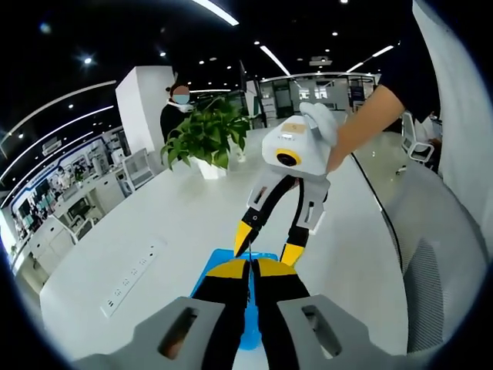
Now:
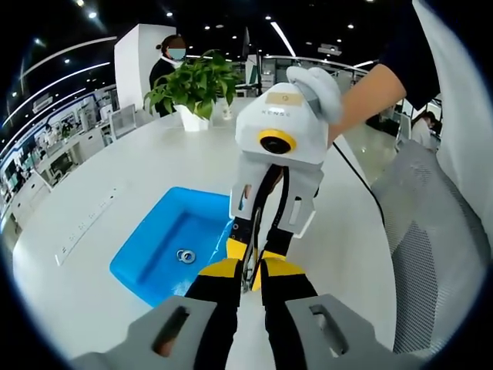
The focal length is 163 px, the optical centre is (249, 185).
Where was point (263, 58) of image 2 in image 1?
[260, 83]
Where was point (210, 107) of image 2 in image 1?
[226, 157]
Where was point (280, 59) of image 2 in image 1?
[276, 81]
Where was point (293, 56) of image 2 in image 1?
[287, 75]
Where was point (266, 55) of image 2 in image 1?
[263, 79]
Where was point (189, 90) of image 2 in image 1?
[203, 141]
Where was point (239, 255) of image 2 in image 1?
hidden
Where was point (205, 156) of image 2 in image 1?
[232, 208]
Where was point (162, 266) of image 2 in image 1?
hidden
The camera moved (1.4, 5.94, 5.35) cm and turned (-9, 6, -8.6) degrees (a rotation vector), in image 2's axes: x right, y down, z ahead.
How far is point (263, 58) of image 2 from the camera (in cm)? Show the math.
Same point in image 1: (260, 83)
Lens distortion: too large to triangulate
Depth by eye ≈ 465.5 cm
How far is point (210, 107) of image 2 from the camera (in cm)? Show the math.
Same point in image 1: (226, 157)
Lens distortion: too large to triangulate
Depth by eye ≈ 52.8 cm
